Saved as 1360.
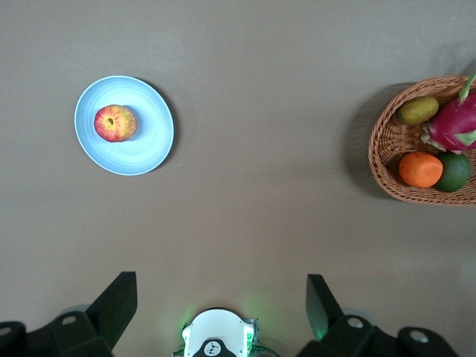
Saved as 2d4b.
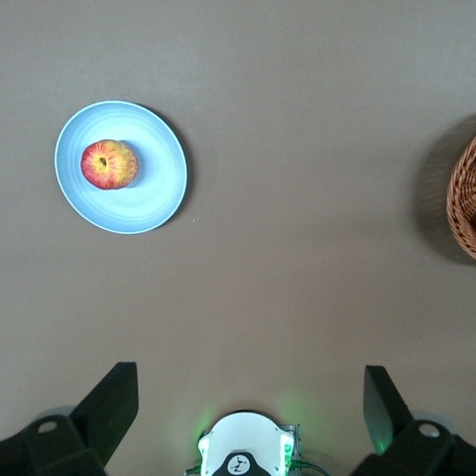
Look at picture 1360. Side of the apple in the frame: left.
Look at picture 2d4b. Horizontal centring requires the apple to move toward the right.
